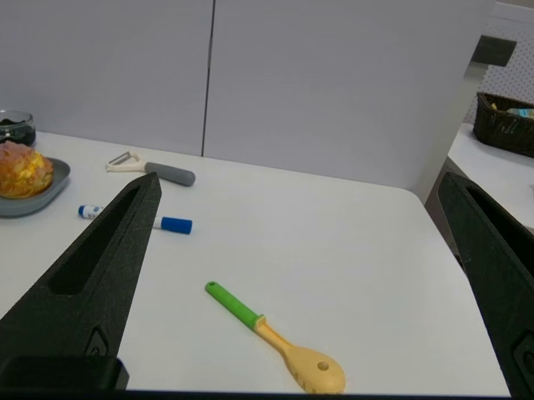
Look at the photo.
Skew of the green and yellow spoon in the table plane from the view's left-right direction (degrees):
38
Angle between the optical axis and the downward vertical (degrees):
58
